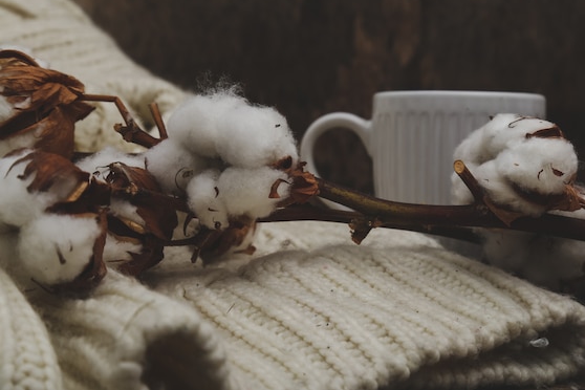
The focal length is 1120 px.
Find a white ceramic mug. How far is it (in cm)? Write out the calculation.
Pixel: (419, 137)
Opposite edges: (306, 167), (545, 102)
Span in pixels = sqrt((545 - 306)^2 + (167 - 102)^2) = 248 px
Real span ≈ 11.9 cm
Depth = focal length * real span / span in pixels = 1120 * 11.9 / 248 = 53.7 cm
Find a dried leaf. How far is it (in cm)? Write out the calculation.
Pixel: (51, 172)
Opposite edges: (14, 163), (88, 183)
Span in pixels = sqrt((88 - 14)^2 + (183 - 163)^2) = 77 px
Real span ≈ 2.7 cm
Depth = focal length * real span / span in pixels = 1120 * 2.7 / 77 = 39.3 cm
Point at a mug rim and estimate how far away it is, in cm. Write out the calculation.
Pixel: (456, 93)
Opposite edges: (374, 93), (544, 98)
Span in pixels = sqrt((544 - 374)^2 + (98 - 93)^2) = 170 px
Real span ≈ 8.0 cm
Depth = focal length * real span / span in pixels = 1120 * 8.0 / 170 = 52.7 cm
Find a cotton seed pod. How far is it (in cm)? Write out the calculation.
Pixel: (232, 131)
Opposite edges: (171, 117), (296, 146)
Span in pixels = sqrt((296 - 171)^2 + (146 - 117)^2) = 128 px
Real span ≈ 4.7 cm
Depth = focal length * real span / span in pixels = 1120 * 4.7 / 128 = 41.1 cm
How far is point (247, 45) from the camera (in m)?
0.79
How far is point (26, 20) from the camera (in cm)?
65.9
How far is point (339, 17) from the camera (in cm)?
77.3
